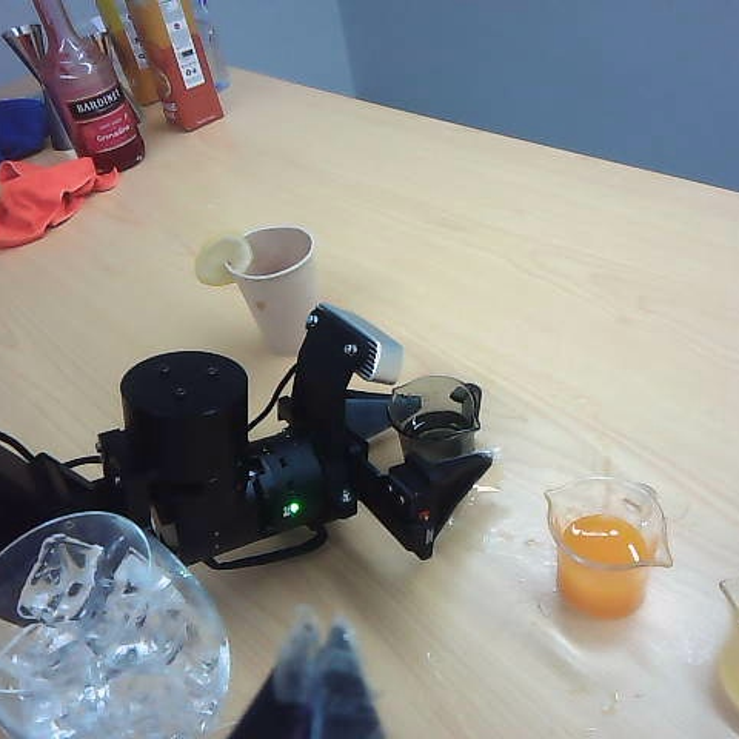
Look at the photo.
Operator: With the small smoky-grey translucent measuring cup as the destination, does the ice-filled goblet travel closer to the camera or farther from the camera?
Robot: farther
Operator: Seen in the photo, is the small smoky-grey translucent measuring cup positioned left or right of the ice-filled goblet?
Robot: right
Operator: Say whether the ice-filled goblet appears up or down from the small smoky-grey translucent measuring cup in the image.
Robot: down
